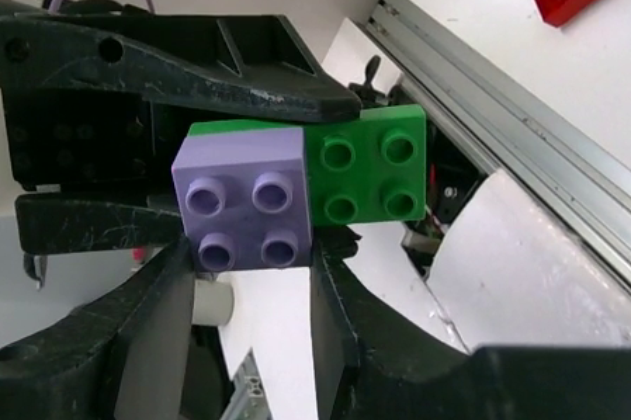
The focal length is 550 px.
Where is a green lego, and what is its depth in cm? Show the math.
Position in the image: (371, 165)
Opposite edges: (363, 111), (371, 220)
Size in pixels = √((371 − 363)² + (220 − 111)²) = 109 px
Real size ≈ 2.9 cm
Distance from the camera = focal length × real size ÷ size in pixels = 550 × 2.9 ÷ 109 = 14.6 cm
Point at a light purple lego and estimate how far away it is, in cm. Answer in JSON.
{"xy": [245, 191], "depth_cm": 13.2}
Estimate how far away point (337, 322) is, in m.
0.088
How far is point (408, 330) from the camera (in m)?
0.085
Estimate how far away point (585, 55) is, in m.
0.465
